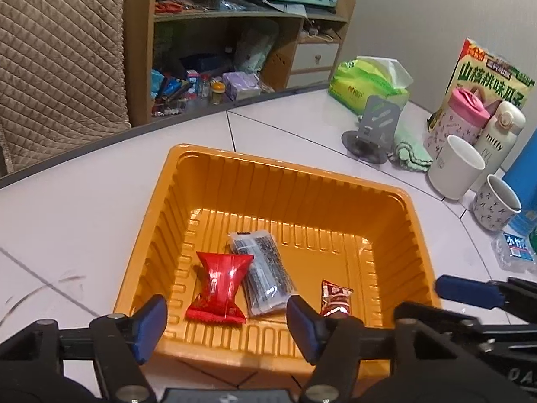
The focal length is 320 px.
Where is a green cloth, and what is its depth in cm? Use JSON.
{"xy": [410, 153], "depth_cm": 47.3}
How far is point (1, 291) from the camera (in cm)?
25.9
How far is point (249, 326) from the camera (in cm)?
28.2
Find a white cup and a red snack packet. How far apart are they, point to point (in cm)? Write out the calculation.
White cup: pixel (458, 164), depth ≈ 40.8 cm
Red snack packet: pixel (215, 305), depth ≈ 26.6 cm
Gap across the image ≈ 40.6 cm
Depth gap = 40.8 - 26.6 = 14.2 cm
Distance = √(gap across the image² + depth gap²) = √(40.6² + 14.2²) = 43.0 cm
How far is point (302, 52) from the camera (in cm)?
110.8
